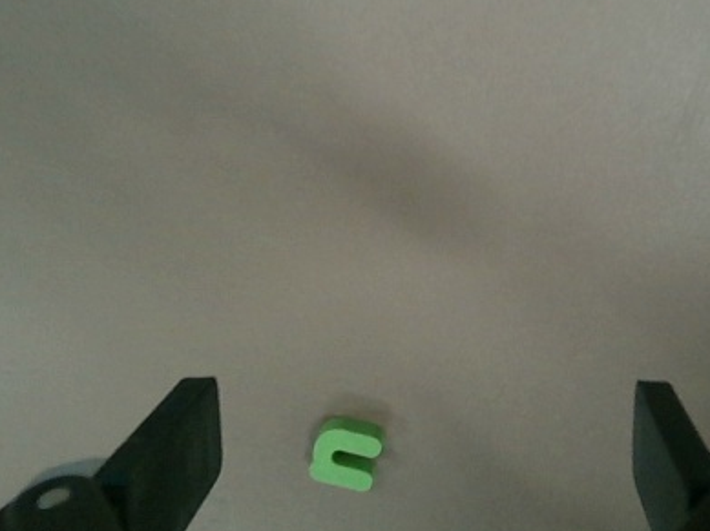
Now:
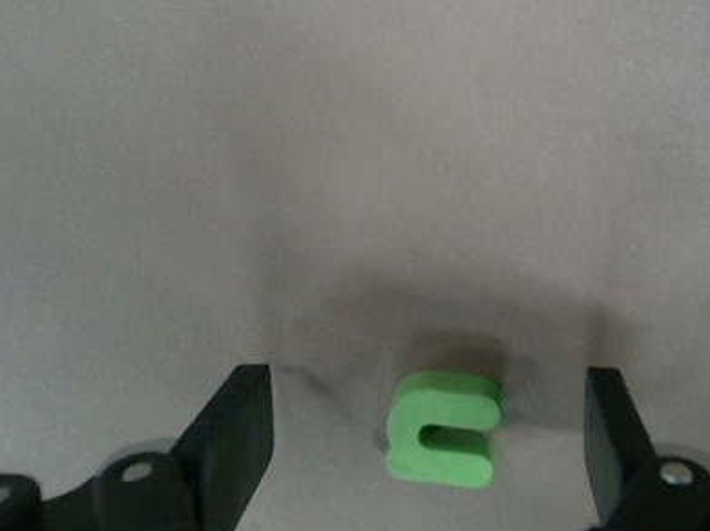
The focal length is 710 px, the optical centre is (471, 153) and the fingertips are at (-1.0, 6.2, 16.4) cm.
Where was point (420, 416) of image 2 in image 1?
[334, 445]
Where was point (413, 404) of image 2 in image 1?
[330, 436]
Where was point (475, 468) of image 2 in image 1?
[362, 478]
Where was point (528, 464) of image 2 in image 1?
[397, 481]
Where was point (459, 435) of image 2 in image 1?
[356, 459]
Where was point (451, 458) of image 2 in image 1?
[351, 472]
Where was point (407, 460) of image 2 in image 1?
[323, 470]
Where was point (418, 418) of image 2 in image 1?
[332, 446]
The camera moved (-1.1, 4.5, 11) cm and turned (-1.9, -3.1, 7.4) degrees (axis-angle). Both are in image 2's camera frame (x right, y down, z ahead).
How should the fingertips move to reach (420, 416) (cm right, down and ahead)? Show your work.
Match in image 1: (334, 445)
Lens distortion: small
Corrected for the turn = (334, 445) rotated by (1.9, 3.1, -7.4) degrees = (411, 428)
Disparity in y = 428 - 416 = 12 px
Pixels from centre = 428 - 153 = 275 px
Depth = (focal length * move down - pixels from centre * move ahead) / disparity = (710 * 4.5 - 275 * 11) / 12 = (3195 - 3025) / 12 = 170 / 12 = 14.2 cm
Right of the camera = (x - centre x) * depth / focal length = (420 - 471) * 14.2 / 710 = -1.0 cm
Down from the camera = (y - centre y) * depth / focal length = (416 - 153) * 14.2 / 710 = 5.3 cm
From the fingertips = (right, down, depth) - fingertips = (-1.0, 5.3, 14.2) - (-1.0, 6.2, 16.4) = (0.0, -0.9, -2.2) cm
Would the fingertips close on that exact spot? yes
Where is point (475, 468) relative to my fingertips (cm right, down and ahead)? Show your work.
Match in image 1: (362, 478)
Lens distortion: small
Corrected for the turn = (362, 478) rotated by (1.9, 3.1, -7.4) degrees = (443, 457)
Disparity in x = 443 - 475 = -32 px
Pixels from centre = 443 - 471 = -28 px
Depth = (focal length * move right - pixels from centre * move ahead) / disparity = (710 * (-1.1) - (-28) * 11) / (-32) = (-781 - (-308)) / (-32) = -473 / (-32) = 14.8 cm
Right of the camera = (x - centre x) * depth / focal length = (475 - 471) * 14.8 / 710 = 0.1 cm
Down from the camera = (y - centre y) * depth / focal length = (468 - 153) * 14.8 / 710 = 6.6 cm
From the fingertips = (right, down, depth) - fingertips = (0.1, 6.6, 14.8) - (-1.0, 6.2, 16.4) = (1.1, 0.4, -1.6) cm
Would the fingertips close on that exact spot? yes
